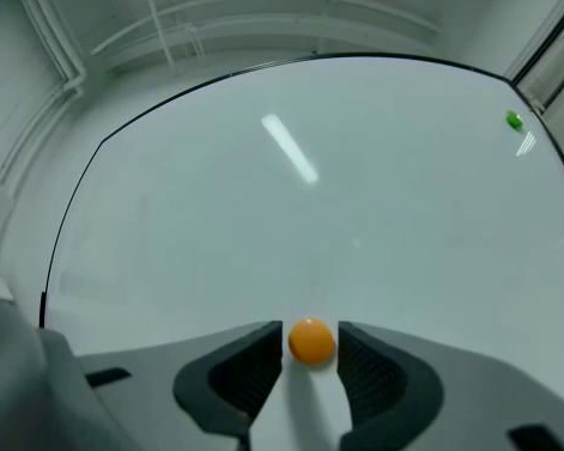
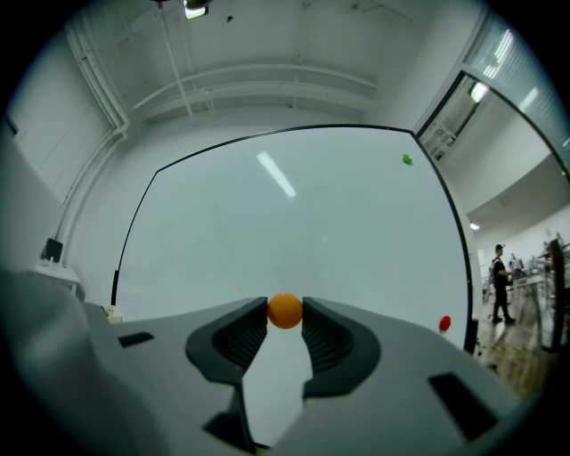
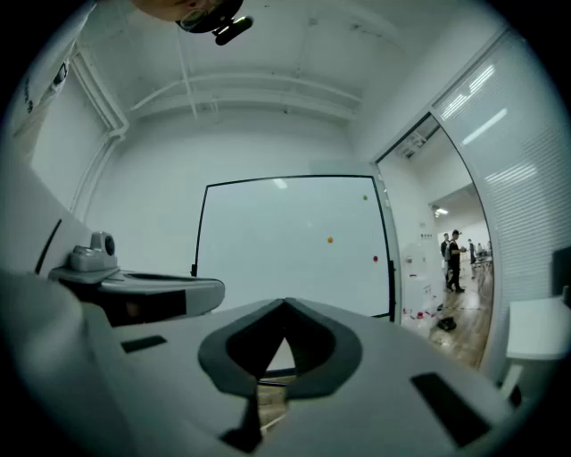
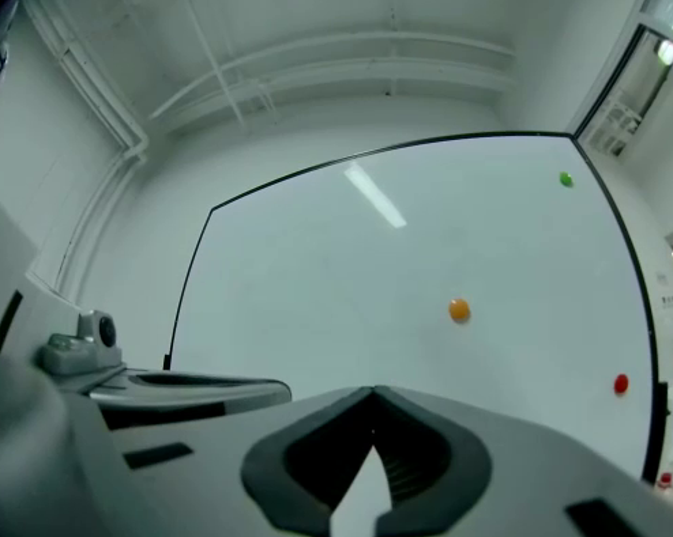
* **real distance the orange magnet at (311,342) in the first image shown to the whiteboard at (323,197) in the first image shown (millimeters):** 109
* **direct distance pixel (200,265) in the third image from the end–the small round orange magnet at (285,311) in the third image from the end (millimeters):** 254
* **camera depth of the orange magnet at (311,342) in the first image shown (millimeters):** 107
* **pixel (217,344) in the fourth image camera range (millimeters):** 480
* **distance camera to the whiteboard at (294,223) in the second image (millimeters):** 261
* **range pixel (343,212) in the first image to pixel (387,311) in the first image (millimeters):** 79
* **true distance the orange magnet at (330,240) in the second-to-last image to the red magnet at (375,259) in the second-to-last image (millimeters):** 288
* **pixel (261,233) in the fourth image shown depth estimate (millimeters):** 554
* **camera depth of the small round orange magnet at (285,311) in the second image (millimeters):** 100
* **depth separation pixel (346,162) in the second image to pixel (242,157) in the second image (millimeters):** 88
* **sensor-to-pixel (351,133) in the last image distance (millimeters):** 1465
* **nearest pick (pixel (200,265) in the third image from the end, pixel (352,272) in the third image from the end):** pixel (352,272) in the third image from the end
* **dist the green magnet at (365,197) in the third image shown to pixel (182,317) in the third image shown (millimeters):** 960
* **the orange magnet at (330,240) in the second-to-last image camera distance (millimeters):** 733
